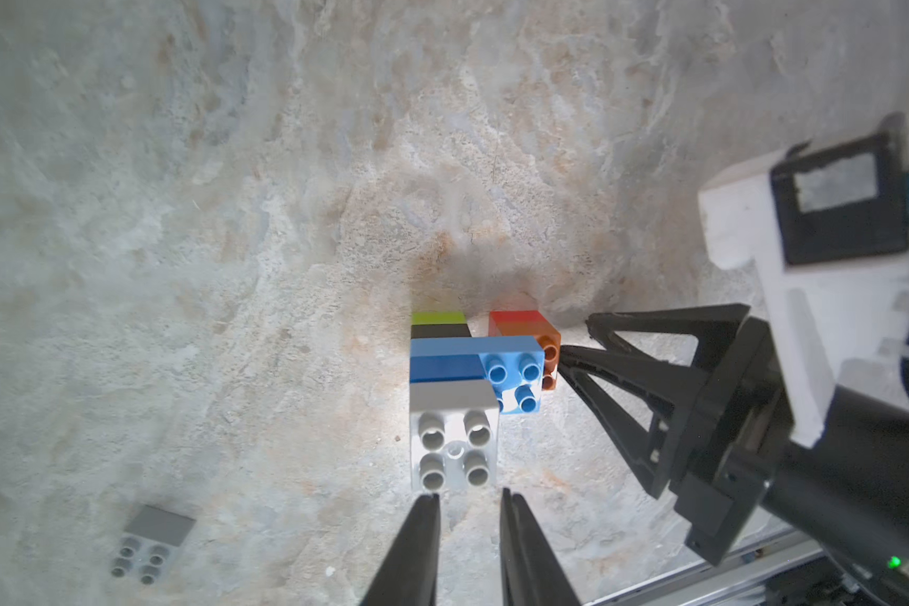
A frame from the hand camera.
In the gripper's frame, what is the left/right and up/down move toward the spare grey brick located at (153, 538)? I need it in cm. 18.9 cm left, 12.1 cm down
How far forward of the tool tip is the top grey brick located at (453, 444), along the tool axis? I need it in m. 0.023 m
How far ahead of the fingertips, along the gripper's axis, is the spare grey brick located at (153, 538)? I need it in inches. 2.6 in
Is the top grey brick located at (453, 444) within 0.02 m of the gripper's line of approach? yes
